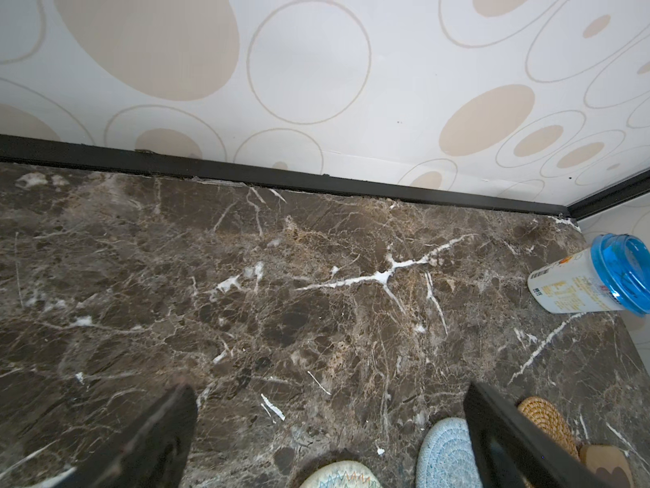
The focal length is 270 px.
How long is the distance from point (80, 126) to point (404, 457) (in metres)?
0.391

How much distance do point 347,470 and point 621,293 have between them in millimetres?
354

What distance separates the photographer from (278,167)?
0.323 metres

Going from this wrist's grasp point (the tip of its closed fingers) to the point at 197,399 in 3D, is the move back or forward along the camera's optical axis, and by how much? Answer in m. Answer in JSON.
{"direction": "forward", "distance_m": 0.106}

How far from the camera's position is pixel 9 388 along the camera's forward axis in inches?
6.61

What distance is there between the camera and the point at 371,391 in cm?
25.3

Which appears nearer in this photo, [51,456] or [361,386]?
[51,456]

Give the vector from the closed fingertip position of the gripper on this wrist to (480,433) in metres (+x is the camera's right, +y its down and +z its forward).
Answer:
(0.047, 0.006, -0.010)

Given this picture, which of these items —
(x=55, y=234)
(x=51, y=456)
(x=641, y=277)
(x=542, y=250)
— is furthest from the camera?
(x=542, y=250)

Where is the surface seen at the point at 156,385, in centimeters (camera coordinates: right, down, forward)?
(-11.9, 9.3, 19.5)

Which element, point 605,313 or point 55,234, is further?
point 605,313

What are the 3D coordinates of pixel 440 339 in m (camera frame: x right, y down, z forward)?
(0.130, 0.101, 0.304)

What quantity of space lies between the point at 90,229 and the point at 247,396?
0.170m

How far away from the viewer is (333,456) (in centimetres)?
22.2

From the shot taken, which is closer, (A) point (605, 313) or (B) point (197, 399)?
(B) point (197, 399)

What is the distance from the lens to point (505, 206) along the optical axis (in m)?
0.473

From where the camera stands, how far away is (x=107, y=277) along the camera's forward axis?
0.676 feet

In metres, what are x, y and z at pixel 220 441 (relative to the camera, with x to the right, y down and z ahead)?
(-0.075, 0.132, 0.198)

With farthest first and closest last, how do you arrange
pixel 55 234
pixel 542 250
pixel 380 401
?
pixel 542 250
pixel 380 401
pixel 55 234

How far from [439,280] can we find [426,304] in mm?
40

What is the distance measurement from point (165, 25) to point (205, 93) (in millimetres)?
51

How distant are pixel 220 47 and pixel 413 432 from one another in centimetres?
34.5

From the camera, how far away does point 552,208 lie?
0.551 m

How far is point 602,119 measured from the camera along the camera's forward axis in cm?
34.4

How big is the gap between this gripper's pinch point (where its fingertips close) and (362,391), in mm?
175

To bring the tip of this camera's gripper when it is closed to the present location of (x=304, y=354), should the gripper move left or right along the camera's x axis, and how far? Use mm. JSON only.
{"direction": "left", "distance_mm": 21}

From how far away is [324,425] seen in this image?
0.747 feet
